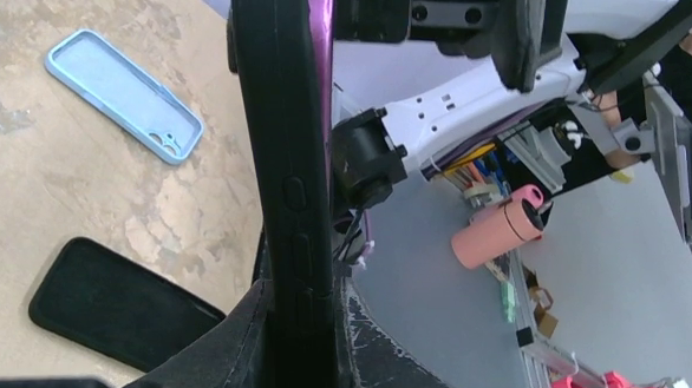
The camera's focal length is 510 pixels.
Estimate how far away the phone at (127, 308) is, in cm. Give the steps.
Actual size ≈ 7.4 cm
Edges: (104, 354), (147, 271)
Apparent size = sqrt((147 - 104)^2 + (354 - 271)^2) = 93 px
Distance = focal length * actual size / apparent size = 510 * 7.4 / 93 = 40.6 cm
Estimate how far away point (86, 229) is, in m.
0.401
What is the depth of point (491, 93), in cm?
50.1
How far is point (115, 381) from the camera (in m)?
0.360
